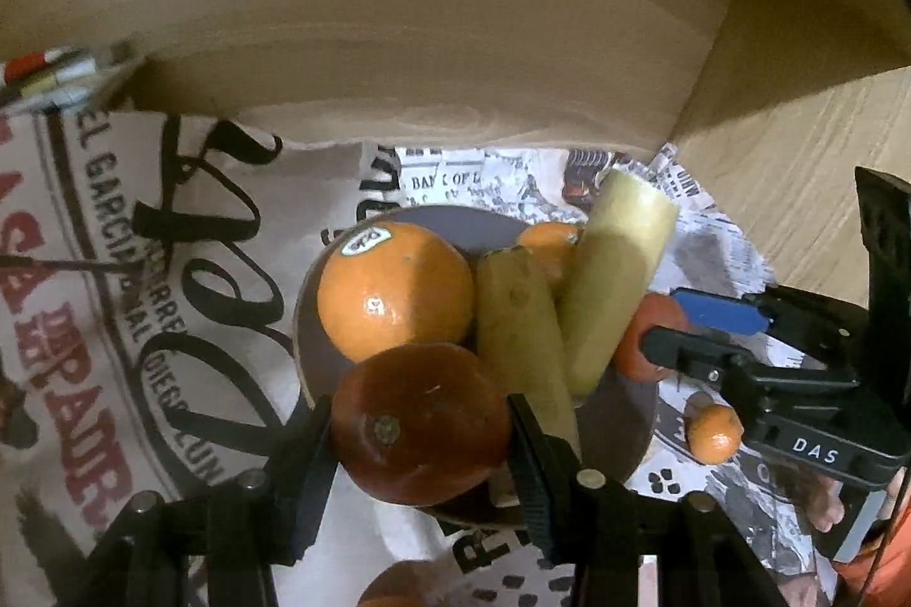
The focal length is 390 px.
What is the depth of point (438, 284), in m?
0.149
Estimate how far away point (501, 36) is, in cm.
22.5
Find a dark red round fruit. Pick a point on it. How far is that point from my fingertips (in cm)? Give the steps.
Where the fingertips would meet: at (422, 407), depth ≈ 13.1 cm
Dark red round fruit: at (421, 421), depth ≈ 8.6 cm
Forward = object depth - fingertip depth = 8.6 - 13.1 = -4.5 cm
Right of the fingertips ≈ 0.0 cm
Down from the fingertips ≈ -0.8 cm
Total distance = √(forward² + right² + down²) = √((-4.5)² + 0.0² + (-0.8)²) = 4.6 cm
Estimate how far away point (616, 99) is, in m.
0.301
